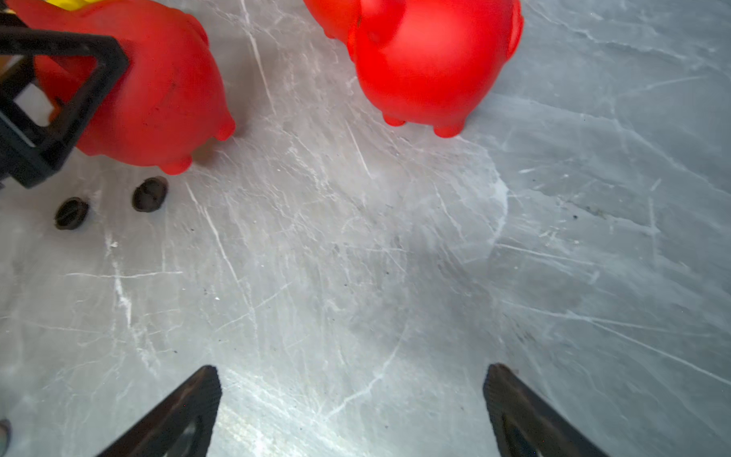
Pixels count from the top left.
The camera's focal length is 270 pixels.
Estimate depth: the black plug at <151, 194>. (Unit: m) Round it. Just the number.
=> 0.27
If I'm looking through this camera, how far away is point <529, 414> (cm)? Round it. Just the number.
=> 8
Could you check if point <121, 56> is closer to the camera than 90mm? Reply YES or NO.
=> NO
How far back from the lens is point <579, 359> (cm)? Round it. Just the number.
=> 18
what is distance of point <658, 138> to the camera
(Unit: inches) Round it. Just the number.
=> 9
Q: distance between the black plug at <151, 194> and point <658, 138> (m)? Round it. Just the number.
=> 0.45
